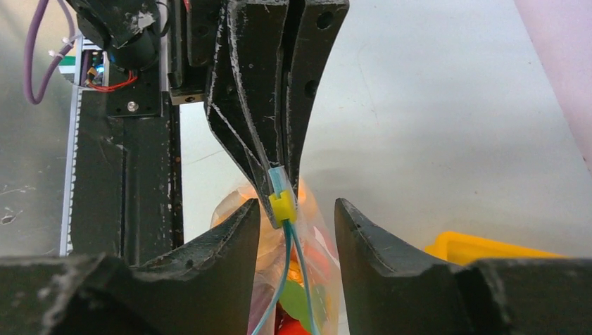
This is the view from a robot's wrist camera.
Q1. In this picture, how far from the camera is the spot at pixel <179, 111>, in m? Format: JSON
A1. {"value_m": 0.453}

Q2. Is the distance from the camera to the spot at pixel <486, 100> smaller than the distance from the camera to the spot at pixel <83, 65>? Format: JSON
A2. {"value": false}

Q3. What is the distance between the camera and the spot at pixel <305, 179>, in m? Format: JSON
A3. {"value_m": 0.449}

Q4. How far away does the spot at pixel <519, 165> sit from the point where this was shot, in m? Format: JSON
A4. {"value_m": 0.524}

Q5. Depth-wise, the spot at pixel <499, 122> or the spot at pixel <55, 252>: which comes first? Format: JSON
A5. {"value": "spot at pixel <55, 252>"}

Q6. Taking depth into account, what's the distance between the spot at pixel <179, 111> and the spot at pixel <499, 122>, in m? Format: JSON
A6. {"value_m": 0.555}

